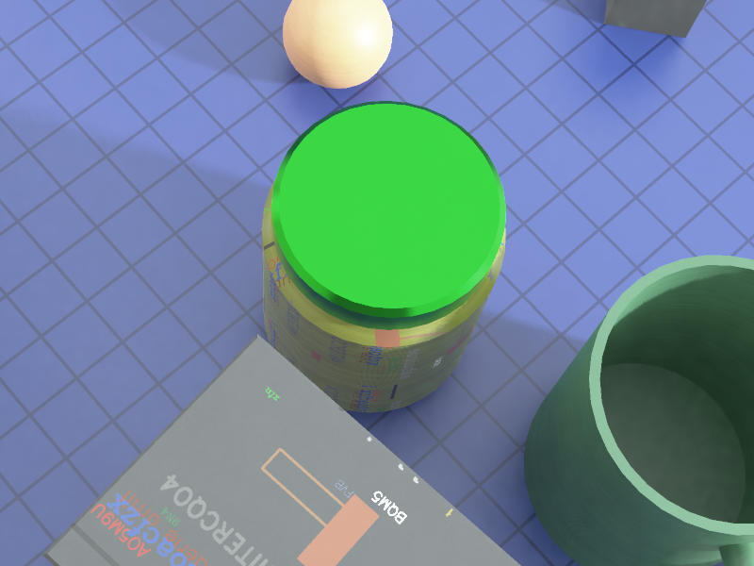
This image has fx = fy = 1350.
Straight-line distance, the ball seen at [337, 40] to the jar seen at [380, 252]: 0.12m.
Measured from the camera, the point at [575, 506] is 0.41m away.
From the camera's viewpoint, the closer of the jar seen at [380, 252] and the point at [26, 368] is the jar seen at [380, 252].
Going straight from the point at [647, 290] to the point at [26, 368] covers 0.21m.
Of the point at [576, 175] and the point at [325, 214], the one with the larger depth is the point at [576, 175].
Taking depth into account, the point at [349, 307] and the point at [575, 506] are 0.10m apart.
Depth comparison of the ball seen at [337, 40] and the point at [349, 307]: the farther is the ball seen at [337, 40].
